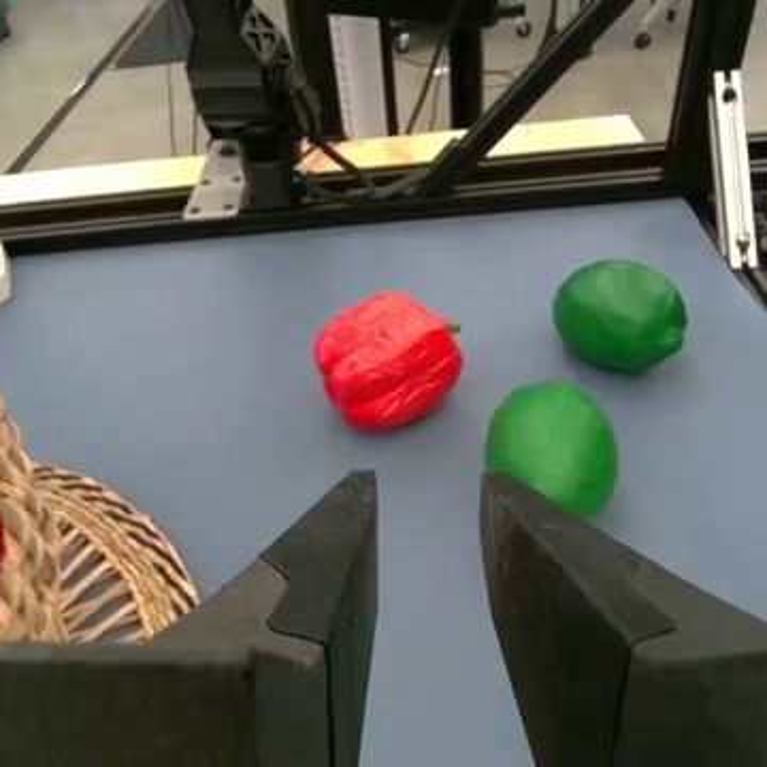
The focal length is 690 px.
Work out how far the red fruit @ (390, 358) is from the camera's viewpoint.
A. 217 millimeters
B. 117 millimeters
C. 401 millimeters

C

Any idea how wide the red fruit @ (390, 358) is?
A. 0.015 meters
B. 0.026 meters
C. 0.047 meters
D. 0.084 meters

D

